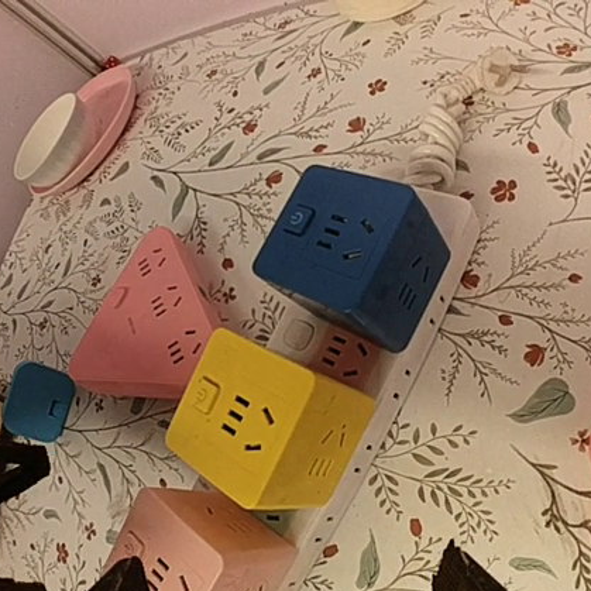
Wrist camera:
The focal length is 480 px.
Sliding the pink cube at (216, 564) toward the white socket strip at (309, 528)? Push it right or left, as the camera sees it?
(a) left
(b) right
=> b
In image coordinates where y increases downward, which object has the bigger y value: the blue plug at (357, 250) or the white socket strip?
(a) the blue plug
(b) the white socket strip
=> b
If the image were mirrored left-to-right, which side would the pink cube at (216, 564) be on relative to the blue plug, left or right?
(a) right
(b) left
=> a
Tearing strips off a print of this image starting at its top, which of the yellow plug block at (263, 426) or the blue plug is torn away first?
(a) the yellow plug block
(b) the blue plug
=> b
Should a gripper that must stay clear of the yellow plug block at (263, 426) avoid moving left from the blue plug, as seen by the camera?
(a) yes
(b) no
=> a
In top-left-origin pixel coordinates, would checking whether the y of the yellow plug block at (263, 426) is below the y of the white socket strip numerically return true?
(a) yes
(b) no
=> a
